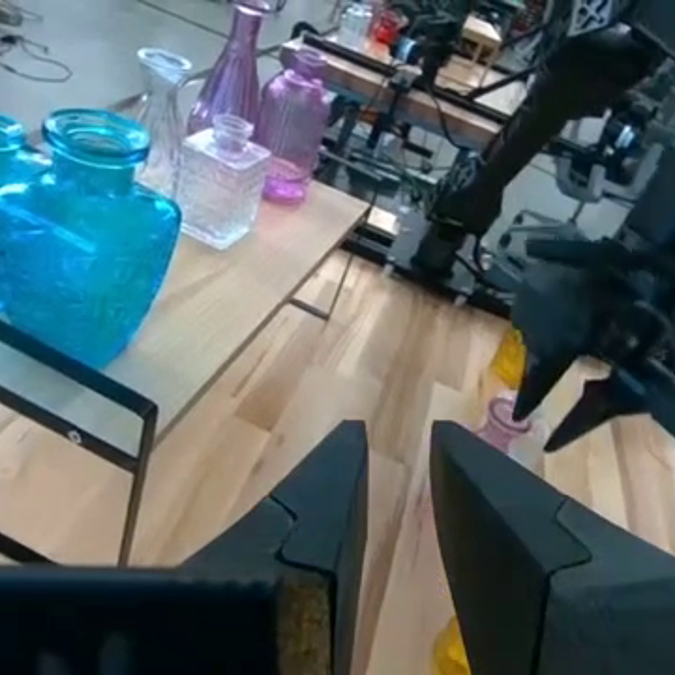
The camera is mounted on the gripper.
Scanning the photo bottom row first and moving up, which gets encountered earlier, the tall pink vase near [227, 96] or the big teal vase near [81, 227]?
the big teal vase

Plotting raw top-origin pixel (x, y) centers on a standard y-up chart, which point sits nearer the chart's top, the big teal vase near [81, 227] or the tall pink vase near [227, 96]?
the big teal vase

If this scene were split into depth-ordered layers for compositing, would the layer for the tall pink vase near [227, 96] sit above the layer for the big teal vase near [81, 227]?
no

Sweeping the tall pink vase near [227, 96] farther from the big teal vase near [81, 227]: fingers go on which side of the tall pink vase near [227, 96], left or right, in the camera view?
left

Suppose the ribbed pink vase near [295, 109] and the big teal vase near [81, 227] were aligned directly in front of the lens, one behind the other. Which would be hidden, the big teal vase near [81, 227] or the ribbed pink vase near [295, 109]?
the ribbed pink vase

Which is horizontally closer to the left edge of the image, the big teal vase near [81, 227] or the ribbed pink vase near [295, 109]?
the big teal vase

